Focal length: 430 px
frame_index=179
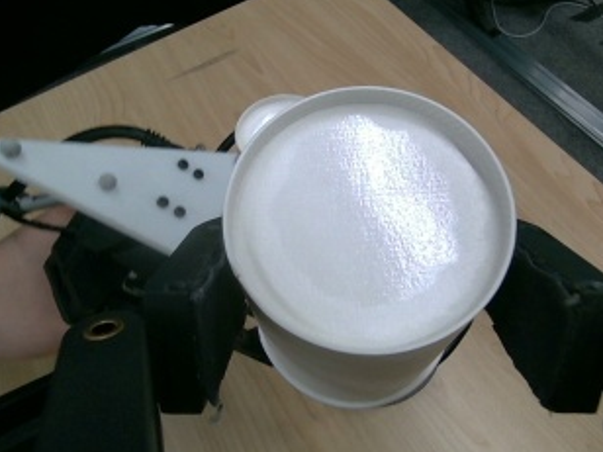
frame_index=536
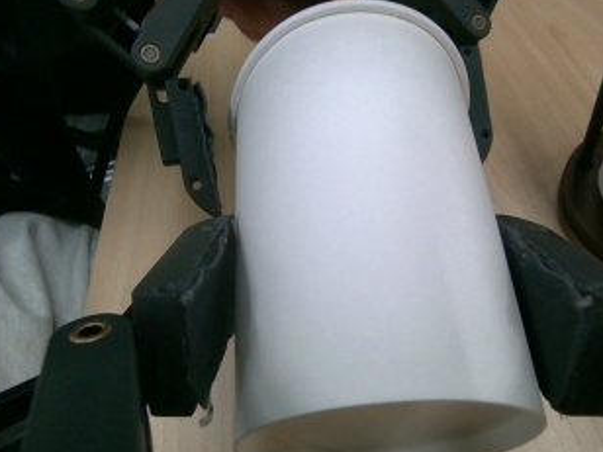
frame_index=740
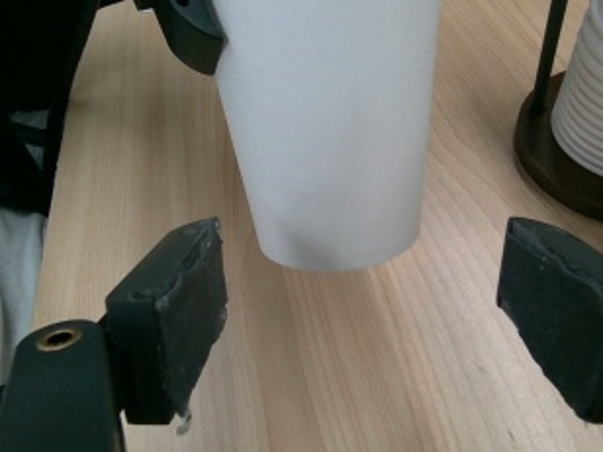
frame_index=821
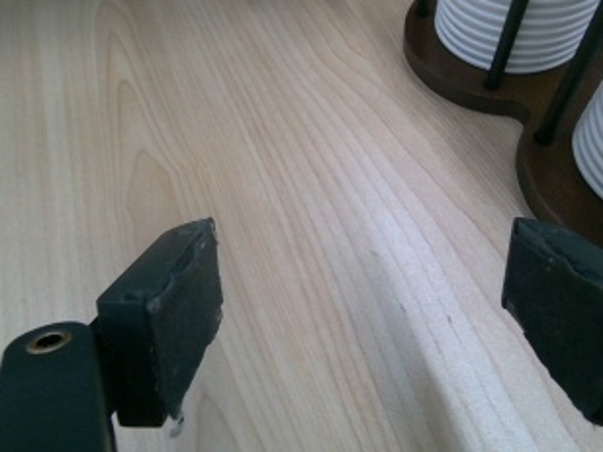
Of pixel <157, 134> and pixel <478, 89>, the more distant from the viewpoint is pixel <157, 134>.
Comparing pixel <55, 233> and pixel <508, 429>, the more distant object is pixel <55, 233>.
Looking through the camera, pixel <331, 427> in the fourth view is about 14.5cm away.
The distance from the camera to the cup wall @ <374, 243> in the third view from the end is 6.9cm.
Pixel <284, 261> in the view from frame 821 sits 18.0cm from the camera.
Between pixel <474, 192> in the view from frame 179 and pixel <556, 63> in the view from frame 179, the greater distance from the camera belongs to pixel <556, 63> in the view from frame 179.
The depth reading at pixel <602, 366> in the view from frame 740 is 6.3cm.
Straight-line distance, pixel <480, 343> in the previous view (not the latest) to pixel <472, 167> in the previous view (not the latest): 9.8cm.
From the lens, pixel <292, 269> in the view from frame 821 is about 17.7cm away.
